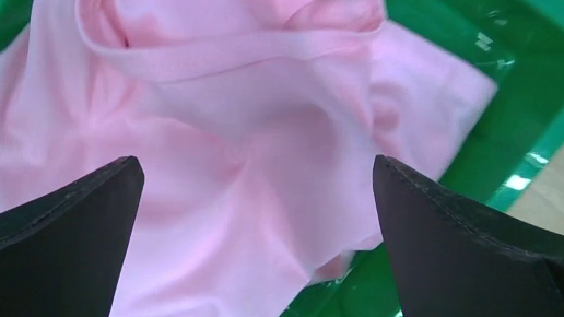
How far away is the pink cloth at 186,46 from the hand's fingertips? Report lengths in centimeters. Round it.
~7 cm
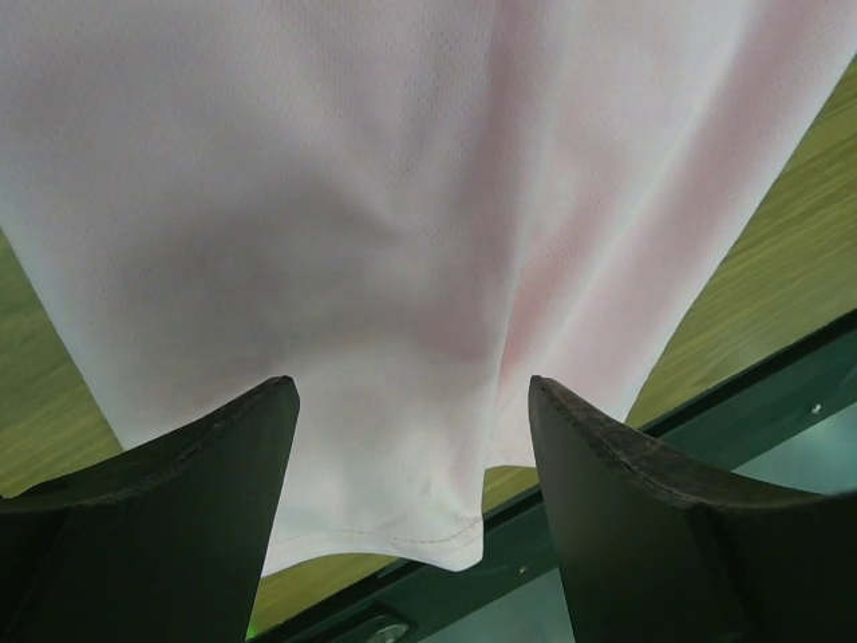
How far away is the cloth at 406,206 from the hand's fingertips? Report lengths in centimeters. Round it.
~5 cm
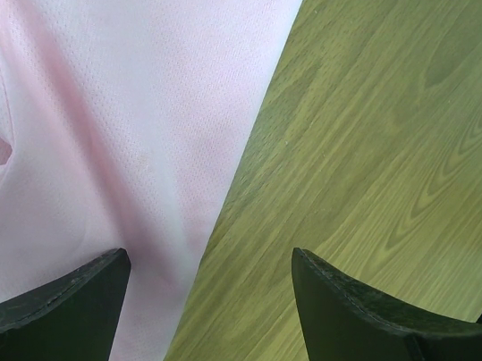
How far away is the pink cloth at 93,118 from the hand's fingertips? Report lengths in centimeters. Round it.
~7 cm
